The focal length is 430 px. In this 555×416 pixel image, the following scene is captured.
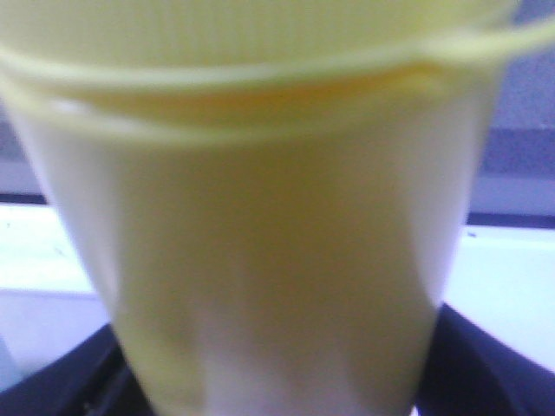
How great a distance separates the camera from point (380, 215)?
0.163 m

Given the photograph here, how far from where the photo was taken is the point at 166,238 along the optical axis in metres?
0.078

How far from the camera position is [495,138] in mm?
297

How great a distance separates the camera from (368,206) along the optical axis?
0.148 metres

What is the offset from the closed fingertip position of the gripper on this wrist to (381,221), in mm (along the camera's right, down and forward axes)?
(38, -23, 47)

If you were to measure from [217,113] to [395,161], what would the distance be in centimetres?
10.6

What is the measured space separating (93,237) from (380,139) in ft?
0.406

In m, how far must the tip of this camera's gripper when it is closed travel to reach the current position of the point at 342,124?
0.061

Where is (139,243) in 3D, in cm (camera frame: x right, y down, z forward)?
(-2.6, 0.9, 8.2)

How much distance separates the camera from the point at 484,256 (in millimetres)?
326

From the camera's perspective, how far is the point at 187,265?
72 millimetres

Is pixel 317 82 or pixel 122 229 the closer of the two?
pixel 122 229

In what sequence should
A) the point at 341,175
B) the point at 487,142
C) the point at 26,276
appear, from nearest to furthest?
the point at 341,175 → the point at 487,142 → the point at 26,276

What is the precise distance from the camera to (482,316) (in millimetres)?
281

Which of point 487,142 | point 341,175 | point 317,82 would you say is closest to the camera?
point 341,175

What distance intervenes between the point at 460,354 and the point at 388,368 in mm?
12

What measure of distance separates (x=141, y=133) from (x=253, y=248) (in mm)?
82

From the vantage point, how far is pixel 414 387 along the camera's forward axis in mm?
69

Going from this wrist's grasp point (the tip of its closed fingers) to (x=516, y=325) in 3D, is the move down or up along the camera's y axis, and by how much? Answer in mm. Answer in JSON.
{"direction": "down", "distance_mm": 49}

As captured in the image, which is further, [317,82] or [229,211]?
[317,82]

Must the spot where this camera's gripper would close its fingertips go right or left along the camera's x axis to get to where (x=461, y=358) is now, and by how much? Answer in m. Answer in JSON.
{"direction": "right", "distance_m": 0.026}

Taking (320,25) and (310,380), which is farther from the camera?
(320,25)

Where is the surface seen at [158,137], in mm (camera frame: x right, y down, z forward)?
(-34, -18, 126)

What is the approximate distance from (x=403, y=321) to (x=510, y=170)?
27.9cm

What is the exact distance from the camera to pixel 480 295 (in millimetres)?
296

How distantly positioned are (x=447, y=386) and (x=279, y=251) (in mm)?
35

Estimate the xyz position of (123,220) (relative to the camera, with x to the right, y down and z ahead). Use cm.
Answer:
(-3.2, 0.5, 9.2)
